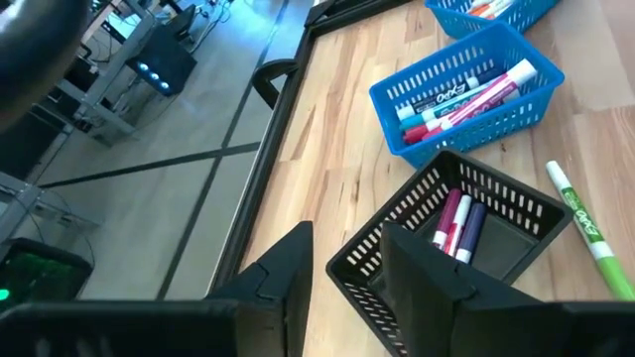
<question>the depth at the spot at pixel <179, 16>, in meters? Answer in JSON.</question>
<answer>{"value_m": 3.990}</answer>
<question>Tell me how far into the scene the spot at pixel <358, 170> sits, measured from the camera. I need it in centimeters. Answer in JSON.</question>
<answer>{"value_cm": 39.4}</answer>
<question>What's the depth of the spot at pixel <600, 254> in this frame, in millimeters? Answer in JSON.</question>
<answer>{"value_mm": 225}</answer>
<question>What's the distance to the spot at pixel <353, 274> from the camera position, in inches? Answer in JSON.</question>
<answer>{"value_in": 11.5}</answer>
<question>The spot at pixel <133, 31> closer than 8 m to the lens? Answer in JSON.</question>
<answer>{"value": true}</answer>
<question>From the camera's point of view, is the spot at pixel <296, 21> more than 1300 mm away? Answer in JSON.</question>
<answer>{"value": true}</answer>
